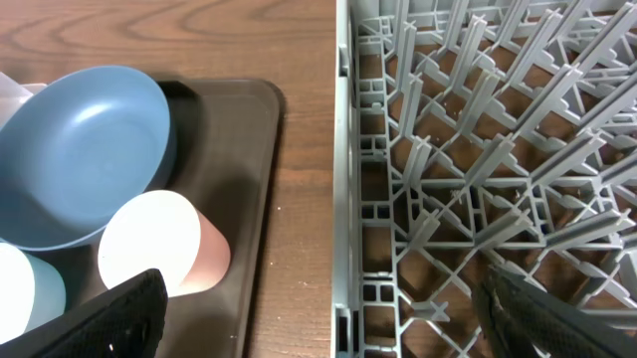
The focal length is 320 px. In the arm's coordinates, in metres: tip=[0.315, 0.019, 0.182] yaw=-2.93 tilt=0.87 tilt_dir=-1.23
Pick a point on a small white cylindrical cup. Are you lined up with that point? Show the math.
Small white cylindrical cup: at (160, 237)
Going straight down, the gripper lands at: (341, 309)
Error right in the image ~ -0.126 m
Error up in the image ~ 0.047 m
Image right, in the arm's axes = (cos(yaw), sin(yaw)) = (cos(-2.93), sin(-2.93)) = (-0.978, -0.210)
Image up, in the arm's axes = (-sin(yaw), cos(yaw)) = (0.210, -0.978)
Move = error right * image right + error up * image up = -0.126 * (-0.978, -0.210) + 0.047 * (0.210, -0.978) = (0.133, -0.020) m
New position = tip + move = (0.315, 0.019) + (0.133, -0.020) = (0.448, -0.001) m
Length of the move = sqrt(0.133**2 + (-0.020)**2) = 0.134 m
Lined up (within 0.02 m)? 0.134 >= 0.02, so no
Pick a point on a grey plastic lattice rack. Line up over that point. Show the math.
Grey plastic lattice rack: at (485, 130)
Going straight down, the gripper lands at: (341, 309)
Error right in the image ~ 0.135 m
Error up in the image ~ 0.163 m
Image right, in the arm's axes = (cos(yaw), sin(yaw)) = (cos(-2.93), sin(-2.93)) = (-0.978, -0.210)
Image up, in the arm's axes = (-sin(yaw), cos(yaw)) = (0.210, -0.978)
Move = error right * image right + error up * image up = 0.135 * (-0.978, -0.210) + 0.163 * (0.210, -0.978) = (-0.098, -0.188) m
New position = tip + move = (0.315, 0.019) + (-0.098, -0.188) = (0.217, -0.169) m
Length of the move = sqrt((-0.098)**2 + (-0.188)**2) = 0.212 m
Lined up before the move (within 0.02 m)? 0.212 >= 0.02, so no
